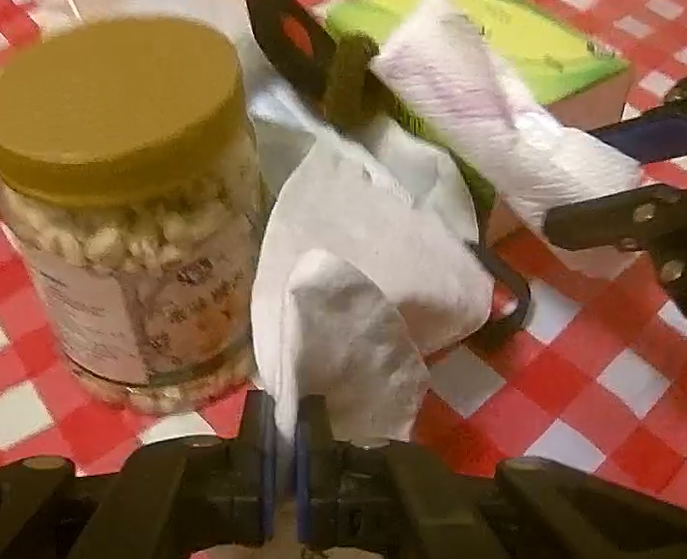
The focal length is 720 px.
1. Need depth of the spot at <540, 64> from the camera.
about 31.3 cm
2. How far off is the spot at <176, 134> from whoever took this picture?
about 21.1 cm
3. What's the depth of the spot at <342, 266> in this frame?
about 15.8 cm
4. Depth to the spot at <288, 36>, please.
about 30.9 cm
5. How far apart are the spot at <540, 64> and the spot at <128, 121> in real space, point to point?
about 19.3 cm
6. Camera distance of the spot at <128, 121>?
about 21.3 cm
